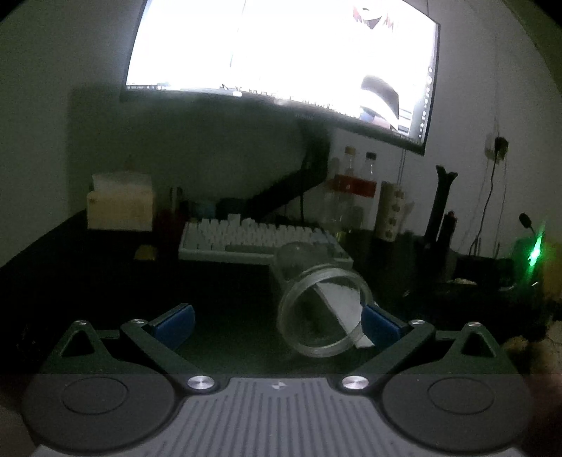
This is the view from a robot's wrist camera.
| sensor-to-spot at (494, 146) distance | 34 inches |
| nearer to lens (the spot at (370, 380) / the spot at (338, 163)) | the spot at (370, 380) |
| farther of the spot at (298, 211) and the spot at (435, 55) | the spot at (298, 211) |
| dist the spot at (201, 77) to the spot at (298, 211) | 18 inches |
